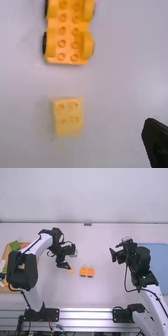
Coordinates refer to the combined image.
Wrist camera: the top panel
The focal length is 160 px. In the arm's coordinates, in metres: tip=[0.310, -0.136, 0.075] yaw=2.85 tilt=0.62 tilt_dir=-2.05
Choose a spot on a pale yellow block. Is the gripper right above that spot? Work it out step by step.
Pale yellow block: pixel (68, 116)
Where the gripper would land: (54, 112)
Gap right in the picture ≈ 0.015 m
Gap up in the picture ≈ -0.006 m
Picture right, in the arm's axes = (cos(yaw), sin(yaw)) = (cos(2.85), sin(2.85)) = (-0.958, 0.287)
Picture up, in the arm's axes = (-sin(yaw), cos(yaw)) = (-0.287, -0.958)
Move = gap right · picture right + gap up · picture up = 0.015 · (-0.958, 0.287) + (-0.006) · (-0.287, -0.958) = (-0.013, 0.010) m
New position = tip + move = (0.310, -0.136) + (-0.013, 0.010) = (0.297, -0.126) m
Length of the move = √((-0.013)² + 0.010²) = 0.016 m
Lined up (within 0.02 m)? 0.016 < 0.02, so yes
